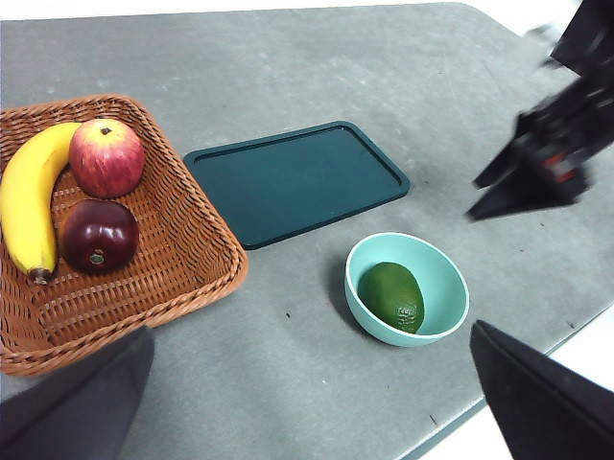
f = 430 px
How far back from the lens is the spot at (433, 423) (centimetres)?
38.1 cm.

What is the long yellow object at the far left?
It is a banana.

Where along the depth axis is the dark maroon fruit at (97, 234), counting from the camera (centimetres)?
36.6 cm.

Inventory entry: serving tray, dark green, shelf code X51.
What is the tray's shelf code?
X51

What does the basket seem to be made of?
It seems to be made of brown woven wicker or a similar material.

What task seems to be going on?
Sorting or moving fruit between containers

